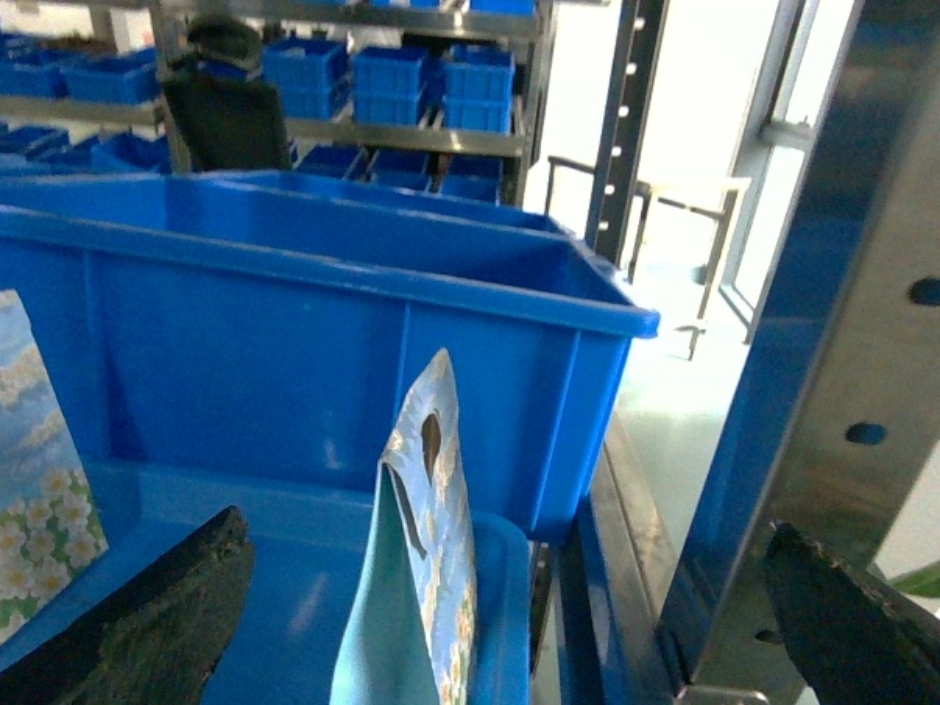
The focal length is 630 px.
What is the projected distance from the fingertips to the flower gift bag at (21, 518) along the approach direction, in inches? 6.2 inches
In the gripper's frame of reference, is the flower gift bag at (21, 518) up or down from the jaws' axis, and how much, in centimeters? Down by 14.6 centimeters
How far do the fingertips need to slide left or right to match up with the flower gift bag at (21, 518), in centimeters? Left by 23.2 centimeters
